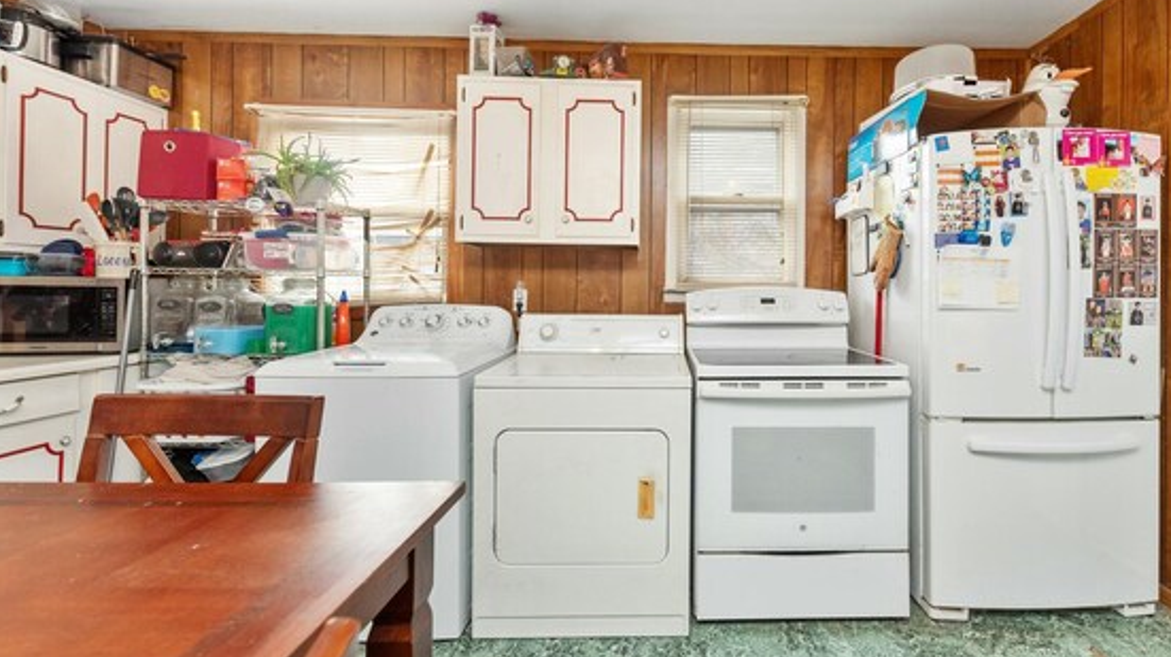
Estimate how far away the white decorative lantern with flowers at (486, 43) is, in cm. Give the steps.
Opposite edges: (486, 11), (486, 75)
Real size ≈ 28.3 cm
Size in pixels = 75 - 11 = 64 px
Focal length ≈ 600 px
Distance = focal length × real size / size in pixels = 600 × 28.3 / 64 = 265.3 cm
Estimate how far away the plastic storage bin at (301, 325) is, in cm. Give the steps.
Opposite edges: (263, 328), (333, 328)
Real size ≈ 28.5 cm
Size in pixels = 333 - 263 = 70 px
Distance = focal length × real size / size in pixels = 600 × 28.5 / 70 = 244.3 cm
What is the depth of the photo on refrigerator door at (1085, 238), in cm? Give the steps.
Opposite edges: (1083, 199), (1087, 268)
Real size ≈ 23.9 cm
Size in pixels = √((1087 - 1083)² + (268 - 199)²) = 69 px
Distance = focal length × real size / size in pixels = 600 × 23.9 / 69 = 207.8 cm
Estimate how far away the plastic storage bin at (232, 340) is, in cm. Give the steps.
Opposite edges: (193, 340), (264, 340)
Real size ≈ 28.0 cm
Size in pixels = 264 - 193 = 71 px
Distance = focal length × real size / size in pixels = 600 × 28.0 / 71 = 236.6 cm
